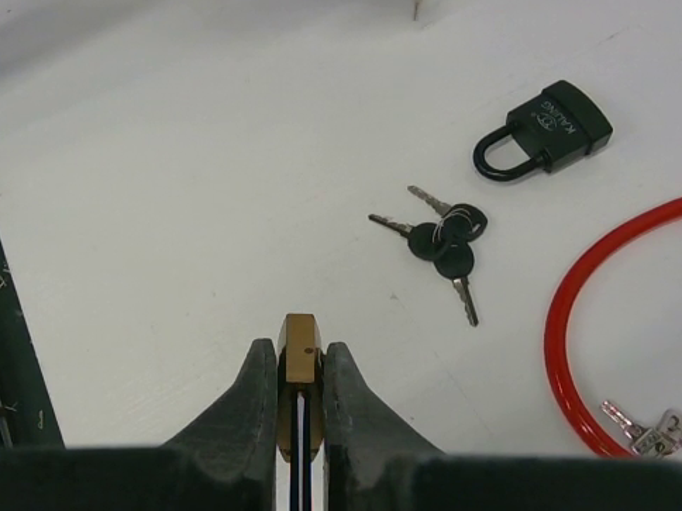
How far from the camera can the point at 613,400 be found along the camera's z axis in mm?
328

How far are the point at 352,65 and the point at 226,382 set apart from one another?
283 millimetres

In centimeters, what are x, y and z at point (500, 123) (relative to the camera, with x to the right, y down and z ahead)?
(12.0, -10.0, 43.0)

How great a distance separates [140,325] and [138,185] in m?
0.122

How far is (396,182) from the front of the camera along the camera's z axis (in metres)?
0.413

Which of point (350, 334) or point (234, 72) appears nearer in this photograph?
point (350, 334)

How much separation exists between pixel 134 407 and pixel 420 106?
0.309 meters

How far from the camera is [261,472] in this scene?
0.077 metres

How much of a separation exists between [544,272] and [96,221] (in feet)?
1.088

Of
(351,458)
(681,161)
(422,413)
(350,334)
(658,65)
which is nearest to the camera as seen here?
(351,458)

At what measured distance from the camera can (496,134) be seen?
16.11 inches

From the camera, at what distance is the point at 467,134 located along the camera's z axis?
1.404 ft

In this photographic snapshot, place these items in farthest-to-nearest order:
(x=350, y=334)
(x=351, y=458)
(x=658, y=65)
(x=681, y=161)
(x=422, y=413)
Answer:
(x=658, y=65) → (x=681, y=161) → (x=350, y=334) → (x=422, y=413) → (x=351, y=458)

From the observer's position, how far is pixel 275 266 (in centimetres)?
38.9

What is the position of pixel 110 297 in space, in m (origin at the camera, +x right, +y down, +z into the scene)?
(-0.168, 0.031, 0.391)

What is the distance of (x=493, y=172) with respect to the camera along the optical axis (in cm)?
39.6

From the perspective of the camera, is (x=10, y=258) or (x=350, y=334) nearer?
(x=350, y=334)

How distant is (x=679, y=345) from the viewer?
1.114 feet

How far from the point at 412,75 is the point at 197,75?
18.5cm

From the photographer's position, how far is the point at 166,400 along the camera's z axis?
0.350m

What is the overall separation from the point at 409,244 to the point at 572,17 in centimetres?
25.6

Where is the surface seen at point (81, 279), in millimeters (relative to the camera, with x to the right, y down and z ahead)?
(-194, 18, 400)

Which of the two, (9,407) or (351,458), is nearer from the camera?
(351,458)
